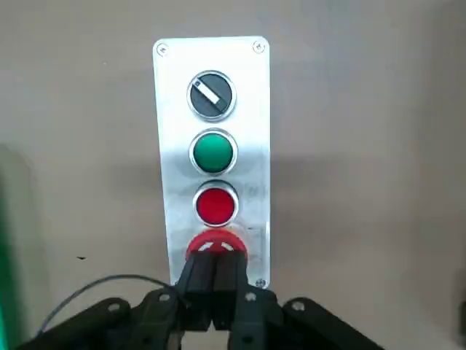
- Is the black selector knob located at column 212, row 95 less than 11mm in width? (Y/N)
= N
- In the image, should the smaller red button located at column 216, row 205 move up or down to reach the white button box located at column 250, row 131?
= up
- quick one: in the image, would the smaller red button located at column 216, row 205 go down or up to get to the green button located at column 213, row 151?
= up
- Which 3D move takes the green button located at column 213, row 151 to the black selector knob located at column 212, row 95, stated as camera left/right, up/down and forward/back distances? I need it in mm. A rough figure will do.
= left by 0, up by 32, back by 8
